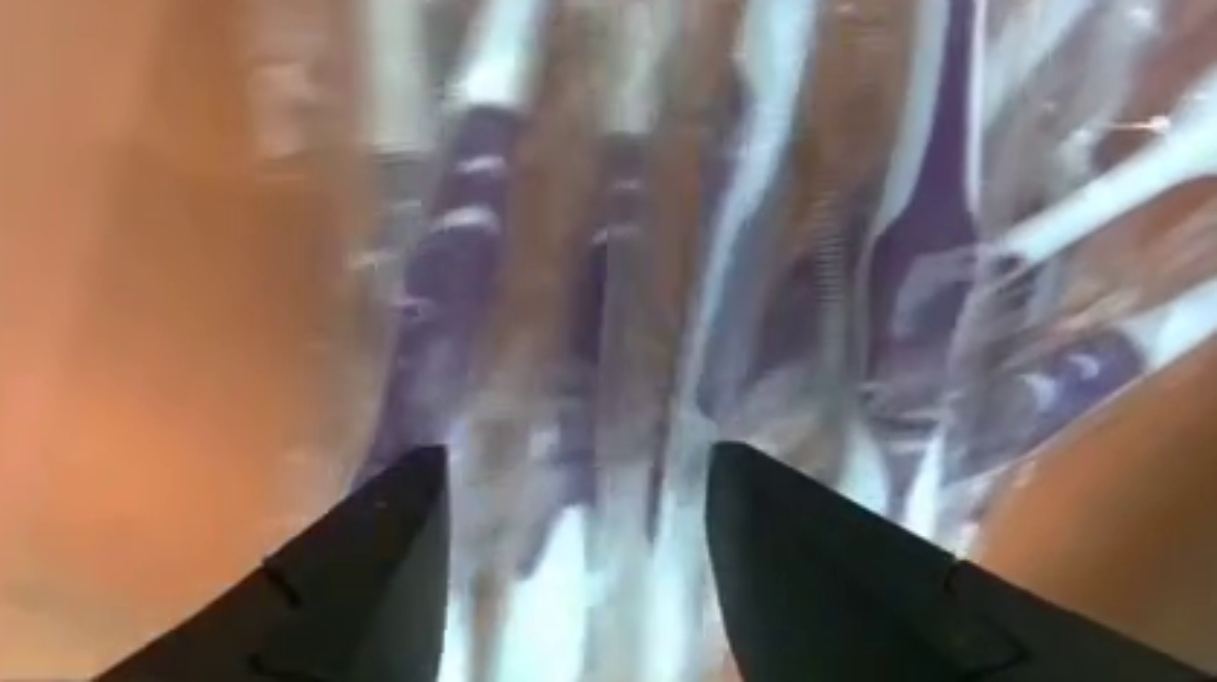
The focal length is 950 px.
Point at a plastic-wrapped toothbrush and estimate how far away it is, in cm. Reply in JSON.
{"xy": [925, 239], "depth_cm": 12.2}
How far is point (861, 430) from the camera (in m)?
0.132
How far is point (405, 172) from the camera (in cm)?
13.1
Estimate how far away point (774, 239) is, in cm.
12.6
